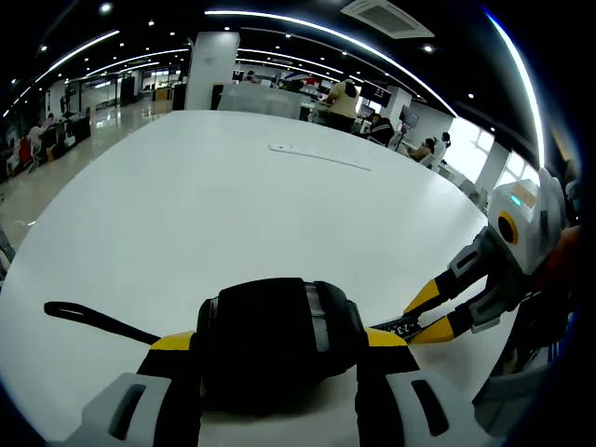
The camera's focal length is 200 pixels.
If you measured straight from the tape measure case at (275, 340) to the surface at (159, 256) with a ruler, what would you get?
around 161 millimetres

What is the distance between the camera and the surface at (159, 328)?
around 120 millimetres

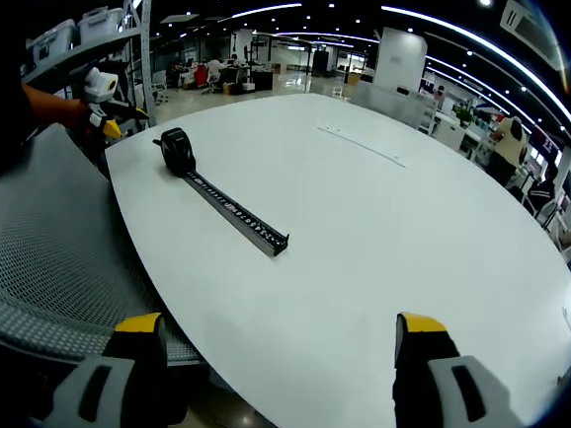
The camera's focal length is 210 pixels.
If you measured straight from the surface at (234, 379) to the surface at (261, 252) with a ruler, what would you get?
around 156 millimetres

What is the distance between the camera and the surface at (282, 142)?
around 508 millimetres

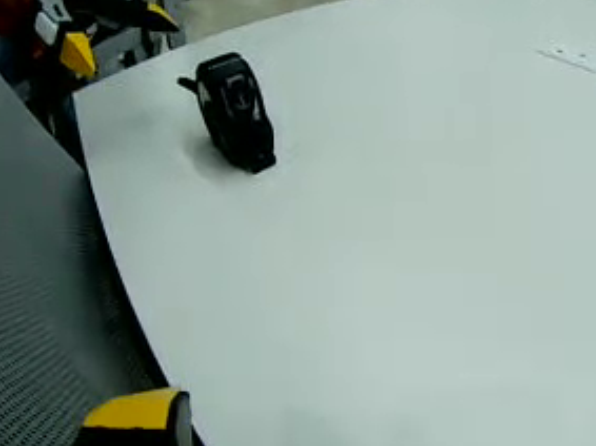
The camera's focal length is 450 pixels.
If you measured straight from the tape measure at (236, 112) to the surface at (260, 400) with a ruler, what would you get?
around 235 millimetres

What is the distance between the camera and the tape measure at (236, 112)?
around 369 millimetres

